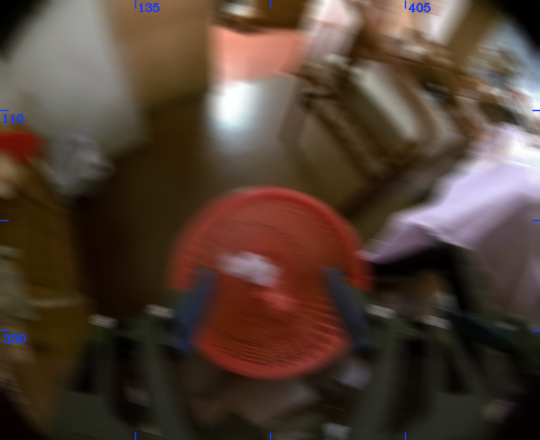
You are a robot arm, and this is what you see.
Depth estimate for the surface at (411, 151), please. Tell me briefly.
I'd estimate 0.420 m.
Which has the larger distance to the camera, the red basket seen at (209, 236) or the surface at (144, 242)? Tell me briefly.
The surface at (144, 242) is more distant.
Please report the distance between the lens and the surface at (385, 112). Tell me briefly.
Its depth is about 0.469 m.
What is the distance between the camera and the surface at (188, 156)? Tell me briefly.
It's 0.884 m away.
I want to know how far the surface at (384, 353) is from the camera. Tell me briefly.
Close to 0.049 m.
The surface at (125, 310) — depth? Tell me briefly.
I'd say 0.597 m.
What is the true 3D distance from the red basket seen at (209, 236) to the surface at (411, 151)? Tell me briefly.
Estimated: 0.503 m.
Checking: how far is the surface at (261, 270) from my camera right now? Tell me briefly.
Close to 0.254 m.
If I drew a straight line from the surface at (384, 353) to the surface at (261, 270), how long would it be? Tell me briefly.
About 0.212 m.
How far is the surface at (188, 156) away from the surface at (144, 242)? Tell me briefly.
0.437 m
